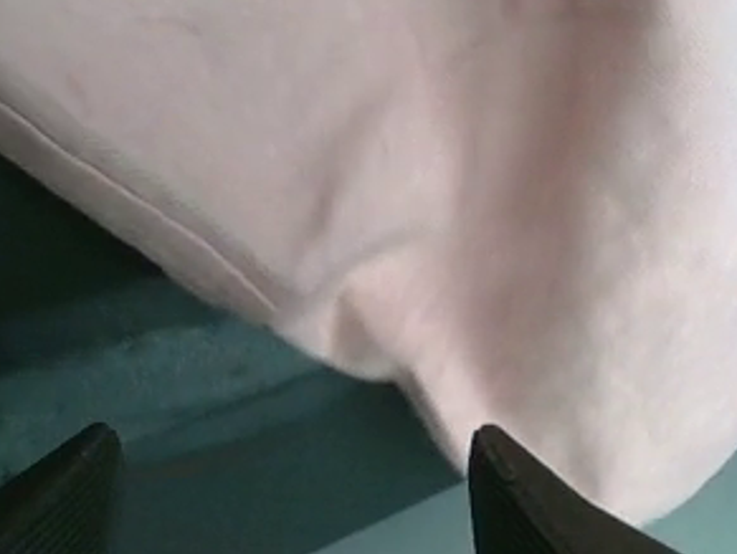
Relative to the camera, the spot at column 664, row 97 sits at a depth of 16.1 centimeters.
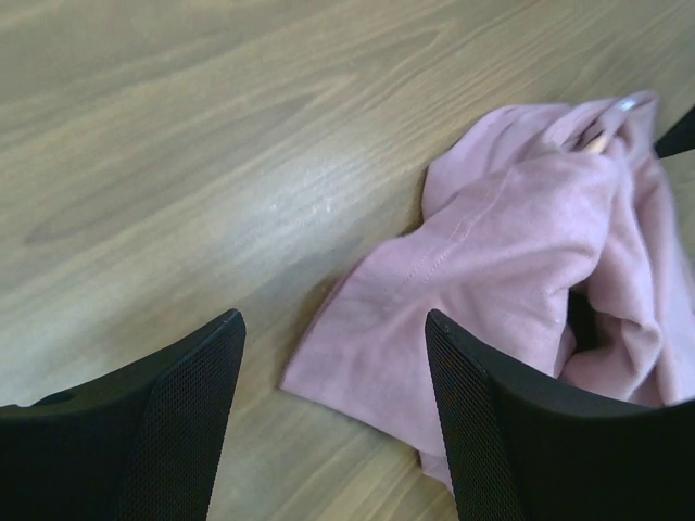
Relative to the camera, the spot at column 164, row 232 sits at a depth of 19.5 centimeters.
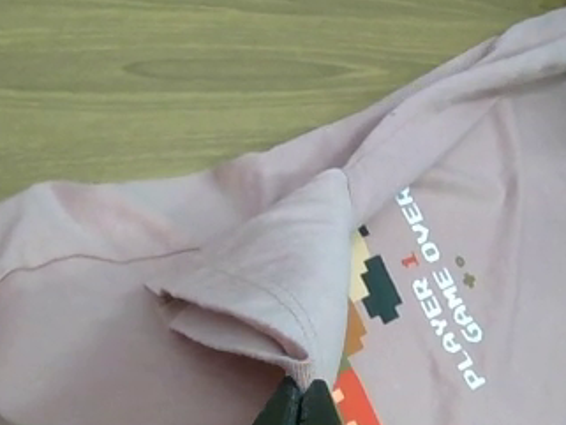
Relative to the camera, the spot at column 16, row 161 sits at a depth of 35.7 centimeters.
